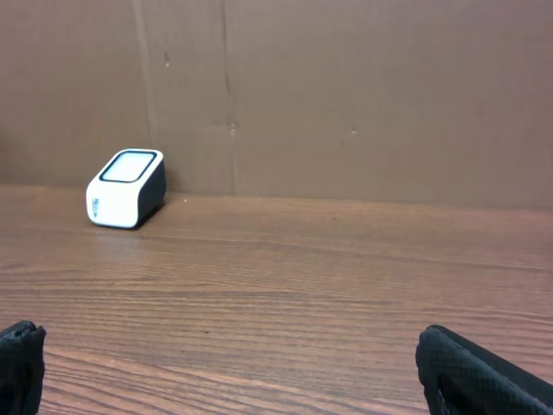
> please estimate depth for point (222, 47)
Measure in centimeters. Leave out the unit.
56.2
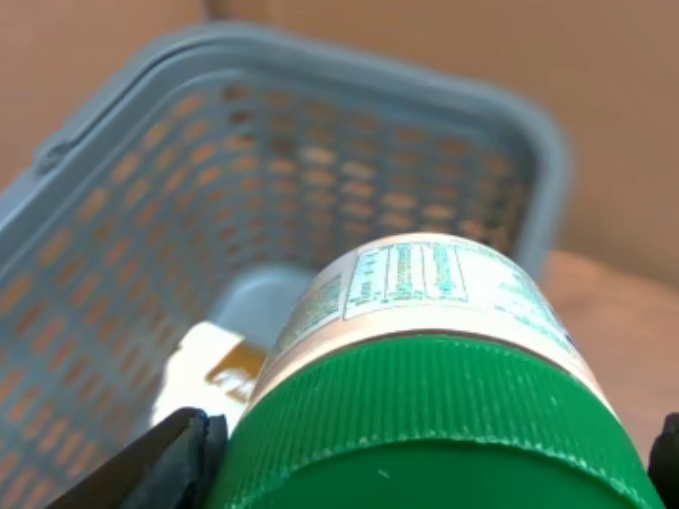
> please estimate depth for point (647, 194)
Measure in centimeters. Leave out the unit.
58.9
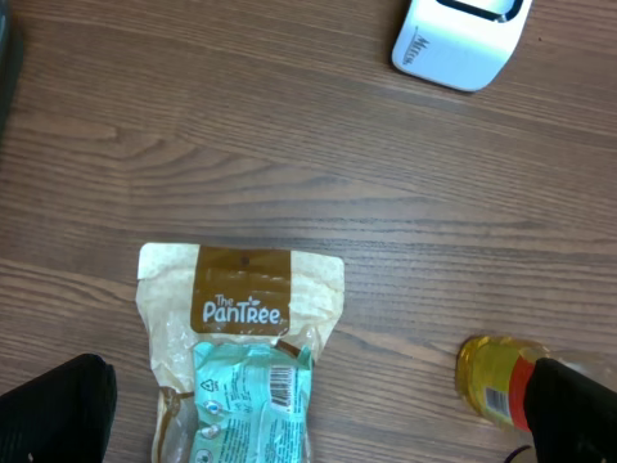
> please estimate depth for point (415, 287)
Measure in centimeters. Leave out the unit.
34.7
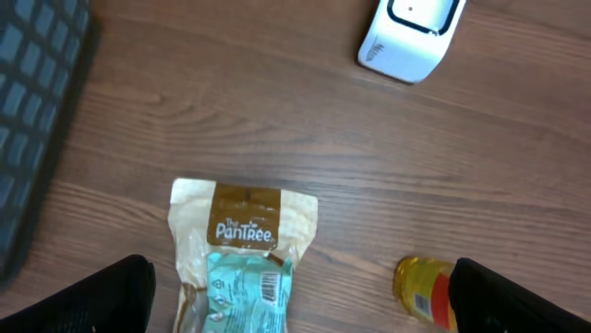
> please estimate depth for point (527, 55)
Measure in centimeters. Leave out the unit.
41.3
